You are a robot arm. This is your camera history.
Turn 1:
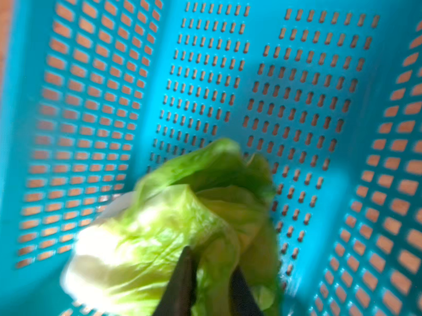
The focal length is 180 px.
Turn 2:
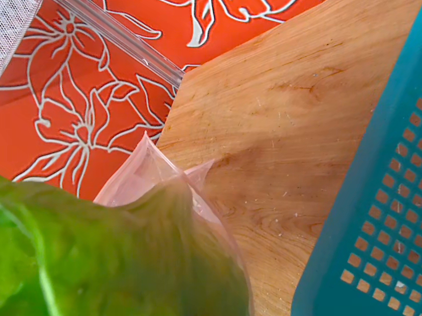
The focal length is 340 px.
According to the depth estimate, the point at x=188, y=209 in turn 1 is 9.3 centimeters from the camera.
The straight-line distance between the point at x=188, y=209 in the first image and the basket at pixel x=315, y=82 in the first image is 14.3 centimeters.
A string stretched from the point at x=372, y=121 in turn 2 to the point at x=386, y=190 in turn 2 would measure 4.3 centimeters.
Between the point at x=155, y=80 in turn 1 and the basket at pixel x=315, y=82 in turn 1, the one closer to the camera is the basket at pixel x=315, y=82 in turn 1.
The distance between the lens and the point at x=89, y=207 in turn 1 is 17.1 centimeters.
